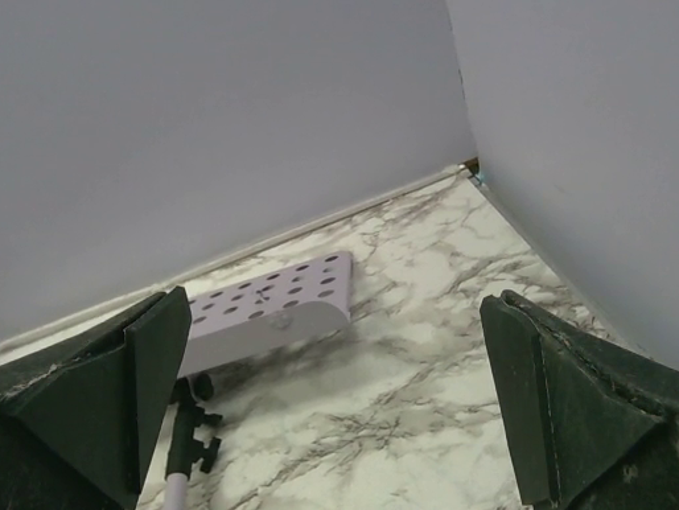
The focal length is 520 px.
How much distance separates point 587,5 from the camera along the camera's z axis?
0.394 metres

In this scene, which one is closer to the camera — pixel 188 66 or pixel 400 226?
pixel 188 66

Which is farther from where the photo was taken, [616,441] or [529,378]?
[529,378]

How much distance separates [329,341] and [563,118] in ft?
1.170

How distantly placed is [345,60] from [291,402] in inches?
18.03

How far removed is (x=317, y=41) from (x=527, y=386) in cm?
66.4

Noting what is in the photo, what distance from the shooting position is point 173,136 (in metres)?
0.725

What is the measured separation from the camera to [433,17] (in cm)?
70.2

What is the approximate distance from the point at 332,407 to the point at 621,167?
0.363 meters

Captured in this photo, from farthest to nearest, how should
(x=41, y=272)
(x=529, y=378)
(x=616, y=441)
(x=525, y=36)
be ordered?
(x=41, y=272)
(x=525, y=36)
(x=529, y=378)
(x=616, y=441)

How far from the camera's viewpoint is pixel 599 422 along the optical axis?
0.261 feet

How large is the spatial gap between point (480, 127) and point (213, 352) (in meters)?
0.517

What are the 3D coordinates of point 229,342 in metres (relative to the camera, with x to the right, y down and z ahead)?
(-0.105, 0.084, 0.502)

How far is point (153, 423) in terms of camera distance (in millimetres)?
130

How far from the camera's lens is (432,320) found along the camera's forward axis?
0.595 meters

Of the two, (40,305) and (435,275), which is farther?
(40,305)

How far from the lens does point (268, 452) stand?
0.532 meters

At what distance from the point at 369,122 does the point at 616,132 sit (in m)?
0.409

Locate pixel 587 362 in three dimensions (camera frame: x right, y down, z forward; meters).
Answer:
(0.043, 0.019, 0.089)

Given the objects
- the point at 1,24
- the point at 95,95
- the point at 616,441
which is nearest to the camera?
the point at 616,441

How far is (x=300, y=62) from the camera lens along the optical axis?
0.702 m

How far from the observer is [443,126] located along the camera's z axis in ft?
2.627

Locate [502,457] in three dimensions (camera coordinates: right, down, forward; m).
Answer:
(0.142, 0.176, 0.449)
